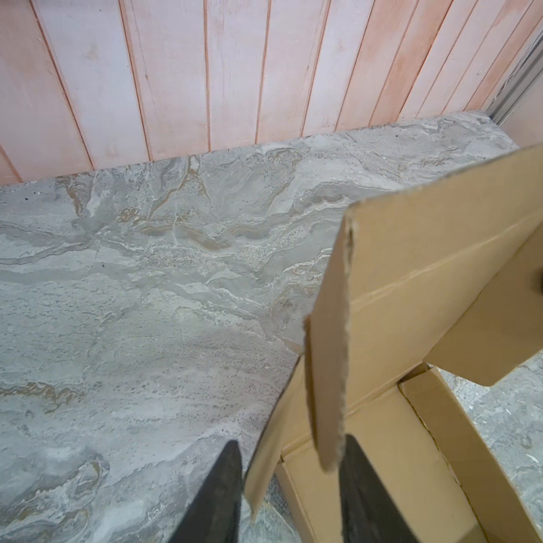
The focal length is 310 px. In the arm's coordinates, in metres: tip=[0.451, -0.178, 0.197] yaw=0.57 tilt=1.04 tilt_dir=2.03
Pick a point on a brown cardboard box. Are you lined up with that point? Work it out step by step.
Brown cardboard box: at (441, 253)
Where the gripper would land if lowered straight down: (243, 477)
Gap right in the image ~ 0.055 m
Gap up in the image ~ 0.062 m
Image right, in the arm's axes = (cos(yaw), sin(yaw)) = (cos(0.57), sin(0.57)) = (0.842, 0.540)
Image up, in the arm's axes = (-sin(yaw), cos(yaw)) = (-0.540, 0.842)
Move = gap right * image right + gap up * image up = 0.055 * (0.842, 0.540) + 0.062 * (-0.540, 0.842) = (0.013, 0.082) m
New position = tip + move = (0.451, -0.178) + (0.013, 0.082) = (0.464, -0.096) m
Distance to move = sqrt(0.013**2 + 0.082**2) = 0.083 m
Lined up (within 0.02 m)? 0.083 >= 0.02, so no
